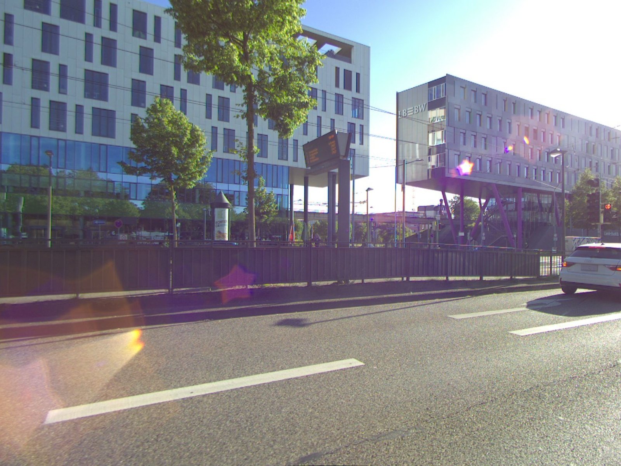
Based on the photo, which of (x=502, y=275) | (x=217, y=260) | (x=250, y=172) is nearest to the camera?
(x=217, y=260)

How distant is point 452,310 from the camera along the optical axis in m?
7.22

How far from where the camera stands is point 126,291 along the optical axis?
7.00 meters

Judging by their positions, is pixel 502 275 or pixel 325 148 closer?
pixel 325 148

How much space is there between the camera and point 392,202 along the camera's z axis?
40700mm

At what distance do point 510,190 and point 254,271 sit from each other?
269 feet

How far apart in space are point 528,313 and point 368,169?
48.2m

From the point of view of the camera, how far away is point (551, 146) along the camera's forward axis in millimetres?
13547

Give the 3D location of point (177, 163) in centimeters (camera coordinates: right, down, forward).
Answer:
(-591, -298, 1740)

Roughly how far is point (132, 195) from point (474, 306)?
130 ft

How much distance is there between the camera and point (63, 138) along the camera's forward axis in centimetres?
3780

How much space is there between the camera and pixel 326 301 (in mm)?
7805

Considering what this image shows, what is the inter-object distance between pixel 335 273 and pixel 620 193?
3099 inches

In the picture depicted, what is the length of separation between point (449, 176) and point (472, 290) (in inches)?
2283

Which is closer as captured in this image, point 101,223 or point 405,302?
point 405,302

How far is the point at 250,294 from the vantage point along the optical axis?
7596 millimetres

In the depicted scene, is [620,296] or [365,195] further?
[365,195]

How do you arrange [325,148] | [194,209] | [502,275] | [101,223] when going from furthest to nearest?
[194,209], [101,223], [502,275], [325,148]

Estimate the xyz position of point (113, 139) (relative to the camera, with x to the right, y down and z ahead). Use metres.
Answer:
(-19.77, -9.02, 39.67)

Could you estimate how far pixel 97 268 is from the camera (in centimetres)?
661

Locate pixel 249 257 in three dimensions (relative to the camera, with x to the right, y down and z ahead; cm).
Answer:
(-123, 48, 782)

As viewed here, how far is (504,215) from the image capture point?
224 ft

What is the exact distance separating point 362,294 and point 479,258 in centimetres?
481
